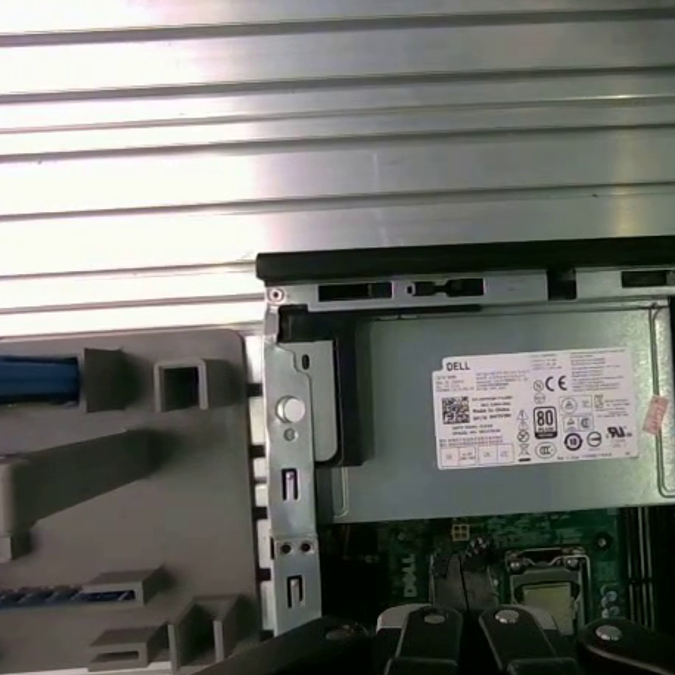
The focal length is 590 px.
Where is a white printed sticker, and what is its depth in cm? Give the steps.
Location: (537, 407)
Edge pixels: (435, 414), (635, 401)
Size in pixels = sqrt((635 - 435)**2 + (414 - 401)**2) = 200 px
Actual size ~ 7.7 cm
Distance = focal length * actual size / size in pixels = 590 * 7.7 / 200 = 22.7 cm
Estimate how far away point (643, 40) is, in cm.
38.5
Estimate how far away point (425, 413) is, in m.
0.22
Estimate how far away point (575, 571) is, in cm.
35.5
